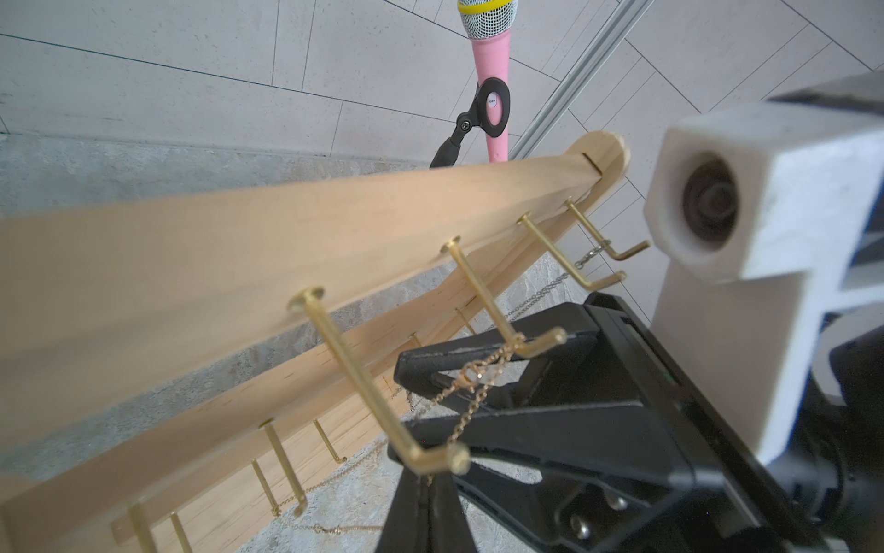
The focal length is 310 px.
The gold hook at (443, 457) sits 5.0 centimeters from the gripper's fingertips.
